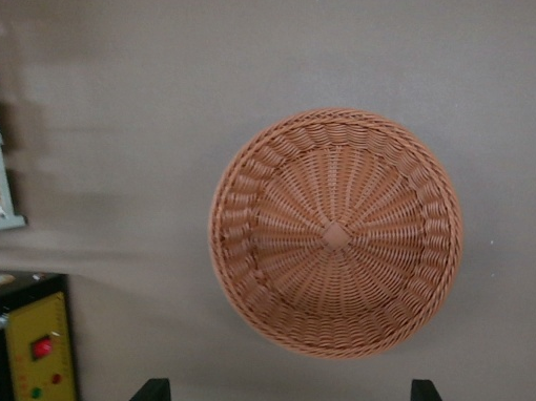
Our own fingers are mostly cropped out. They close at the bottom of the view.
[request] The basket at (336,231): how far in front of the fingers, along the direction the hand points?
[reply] 0.353 meters
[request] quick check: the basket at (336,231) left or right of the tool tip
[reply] right
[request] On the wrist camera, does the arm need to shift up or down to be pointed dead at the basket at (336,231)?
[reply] up
